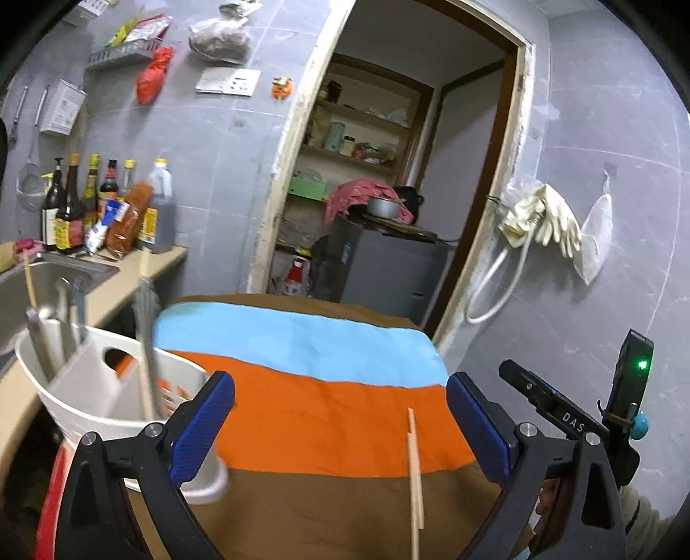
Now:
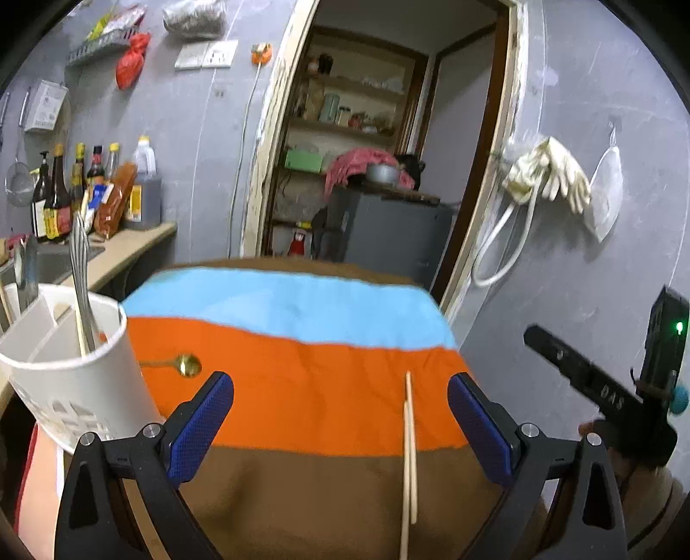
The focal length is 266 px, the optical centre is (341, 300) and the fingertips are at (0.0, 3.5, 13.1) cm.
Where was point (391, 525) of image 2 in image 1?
[403, 530]
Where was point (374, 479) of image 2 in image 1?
[386, 495]
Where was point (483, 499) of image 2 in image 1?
[477, 511]
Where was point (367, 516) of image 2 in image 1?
[383, 523]
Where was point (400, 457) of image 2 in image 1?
[406, 477]
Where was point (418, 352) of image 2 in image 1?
[420, 390]
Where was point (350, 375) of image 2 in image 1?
[362, 410]
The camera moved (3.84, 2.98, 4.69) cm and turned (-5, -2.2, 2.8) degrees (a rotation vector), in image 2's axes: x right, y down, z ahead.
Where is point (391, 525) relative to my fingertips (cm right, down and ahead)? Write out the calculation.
Same point in image 1: (403, 530)
Lens distortion: too large to triangulate
Depth by eye ≈ 14.5 cm
Right of the camera ≈ 3.8 cm
Down from the camera ≈ 17.1 cm
From the fingertips = (right, down, depth) - fingertips = (3.8, 17.1, 14.5) - (0.0, 3.5, 13.1) = (3.8, 13.6, 1.4) cm
Between the fingers? no
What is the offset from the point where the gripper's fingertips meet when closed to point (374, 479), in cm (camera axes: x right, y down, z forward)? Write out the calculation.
Same point in image 1: (386, 495)
Lens distortion: too large to triangulate
Depth by eye ≈ 18.3 cm
Right of the camera ≈ 2.8 cm
Down from the camera ≈ 14.8 cm
From the fingertips = (right, down, depth) - fingertips = (2.8, 14.8, 18.3) - (0.0, 3.5, 13.1) = (2.8, 11.3, 5.2) cm
Between the fingers? no
